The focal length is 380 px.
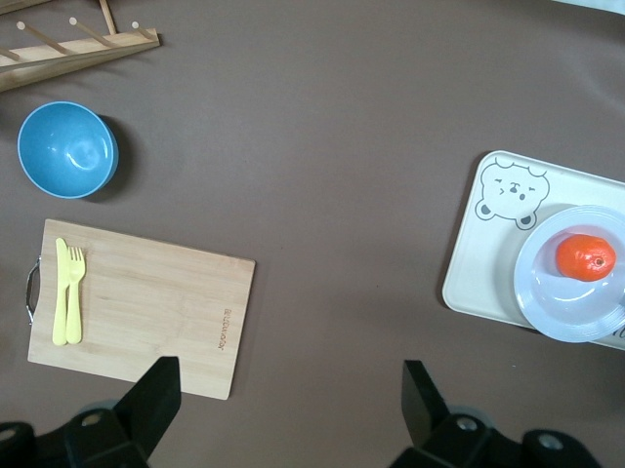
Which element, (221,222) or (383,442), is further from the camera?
(383,442)

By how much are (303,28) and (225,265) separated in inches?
15.06

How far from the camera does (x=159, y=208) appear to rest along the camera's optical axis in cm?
59.6

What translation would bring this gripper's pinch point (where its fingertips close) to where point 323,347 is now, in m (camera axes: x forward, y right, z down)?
(0.465, 0.024, 0.120)

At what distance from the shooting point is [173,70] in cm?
57.2

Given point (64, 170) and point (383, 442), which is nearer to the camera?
point (64, 170)

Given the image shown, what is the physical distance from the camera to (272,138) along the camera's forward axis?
58.8 cm

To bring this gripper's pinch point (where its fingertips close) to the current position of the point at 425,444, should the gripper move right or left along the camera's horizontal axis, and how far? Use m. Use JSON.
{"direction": "right", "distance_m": 0.038}

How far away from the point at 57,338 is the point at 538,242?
791mm

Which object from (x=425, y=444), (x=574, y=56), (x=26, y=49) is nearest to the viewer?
(x=425, y=444)

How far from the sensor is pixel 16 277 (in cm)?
60.2

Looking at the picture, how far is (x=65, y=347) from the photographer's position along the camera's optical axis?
0.61 meters

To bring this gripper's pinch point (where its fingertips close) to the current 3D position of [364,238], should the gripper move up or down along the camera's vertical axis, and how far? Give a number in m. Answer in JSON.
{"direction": "up", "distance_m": 0.062}

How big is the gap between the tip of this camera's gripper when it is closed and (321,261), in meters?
0.45

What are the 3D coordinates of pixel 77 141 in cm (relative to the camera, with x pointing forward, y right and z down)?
(56.8, -36.0, -14.6)

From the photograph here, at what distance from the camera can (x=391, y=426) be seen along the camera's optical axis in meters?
0.65

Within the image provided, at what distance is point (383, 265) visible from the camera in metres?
0.62

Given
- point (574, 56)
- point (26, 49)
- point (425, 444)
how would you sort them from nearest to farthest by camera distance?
point (425, 444), point (26, 49), point (574, 56)

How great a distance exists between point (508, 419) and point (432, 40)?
0.64m

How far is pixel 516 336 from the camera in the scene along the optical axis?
2.085 ft

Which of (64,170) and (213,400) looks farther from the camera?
(213,400)

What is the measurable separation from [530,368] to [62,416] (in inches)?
31.41

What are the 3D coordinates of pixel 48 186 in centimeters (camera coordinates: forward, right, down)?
(55.1, -39.3, -7.6)

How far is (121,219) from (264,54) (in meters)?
0.34

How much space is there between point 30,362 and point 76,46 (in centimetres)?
50.2

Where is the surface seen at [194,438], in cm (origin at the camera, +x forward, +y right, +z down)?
(64.4, -20.7, 34.3)

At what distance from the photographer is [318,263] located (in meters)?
0.61
